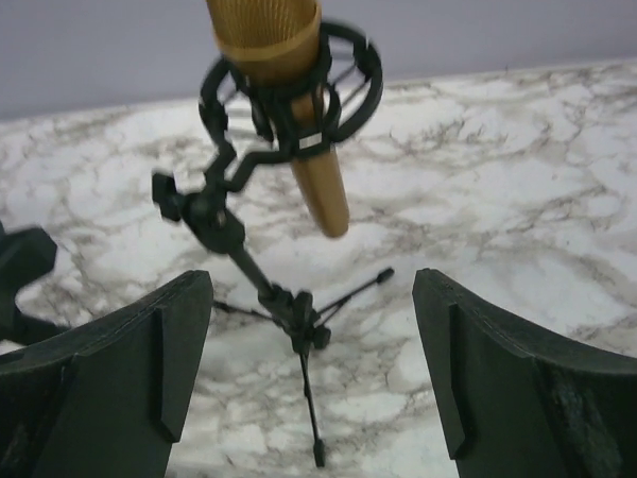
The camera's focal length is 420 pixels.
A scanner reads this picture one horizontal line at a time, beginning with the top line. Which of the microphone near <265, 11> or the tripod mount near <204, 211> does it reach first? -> The microphone
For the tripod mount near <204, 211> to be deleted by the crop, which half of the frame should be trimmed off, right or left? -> Left
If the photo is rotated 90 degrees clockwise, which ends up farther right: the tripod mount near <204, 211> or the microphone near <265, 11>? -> The microphone
